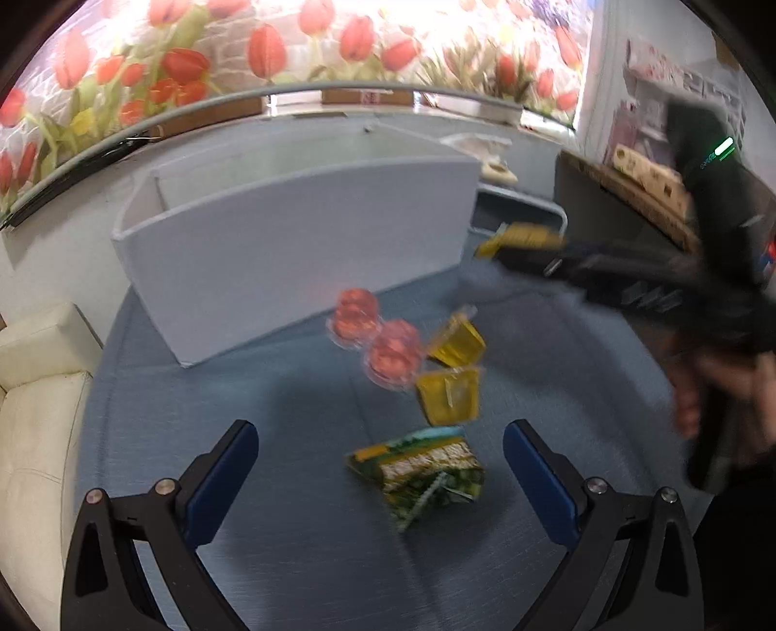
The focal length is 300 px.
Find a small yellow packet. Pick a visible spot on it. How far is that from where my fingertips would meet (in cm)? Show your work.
Where the fingertips would meet: pixel (382, 413), depth ≈ 13.1 cm
Small yellow packet: pixel (448, 393), depth ≈ 17.5 cm
Forward = object depth - fingertip depth = 17.5 - 13.1 = 4.4 cm
Right of the fingertips ≈ 4.0 cm
Down from the fingertips ≈ 0.0 cm
Distance = √(forward² + right² + down²) = √(4.4² + 4.0² + 0.0²) = 5.9 cm
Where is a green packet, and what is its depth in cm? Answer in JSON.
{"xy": [424, 470], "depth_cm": 13.3}
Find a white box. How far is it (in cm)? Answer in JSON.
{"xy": [235, 241], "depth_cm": 15.9}
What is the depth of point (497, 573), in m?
0.119
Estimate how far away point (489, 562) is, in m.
0.124
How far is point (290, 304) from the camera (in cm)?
21.8
